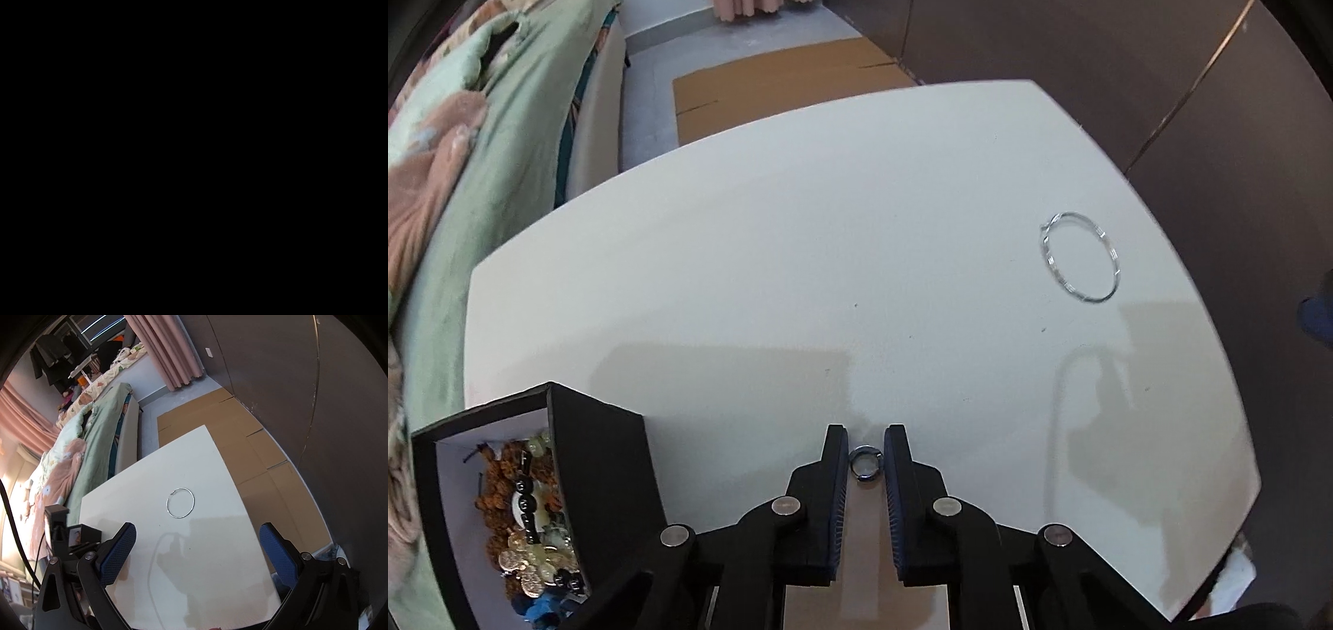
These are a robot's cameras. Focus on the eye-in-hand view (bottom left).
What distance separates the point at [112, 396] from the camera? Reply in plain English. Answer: Relative to the camera, the point at [112, 396] sits at a depth of 93.0 centimeters.
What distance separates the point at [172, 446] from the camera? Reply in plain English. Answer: Relative to the camera, the point at [172, 446] sits at a depth of 31.3 centimeters.
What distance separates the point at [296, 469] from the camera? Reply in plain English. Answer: Relative to the camera, the point at [296, 469] sits at a depth of 59.8 centimeters.
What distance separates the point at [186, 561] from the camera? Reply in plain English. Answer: Relative to the camera, the point at [186, 561] sits at a depth of 19.3 centimeters.
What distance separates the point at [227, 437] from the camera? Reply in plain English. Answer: Relative to the camera, the point at [227, 437] sits at a depth of 84.6 centimeters.
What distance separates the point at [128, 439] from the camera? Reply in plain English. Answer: Relative to the camera, the point at [128, 439] sits at a depth of 89.3 centimeters.
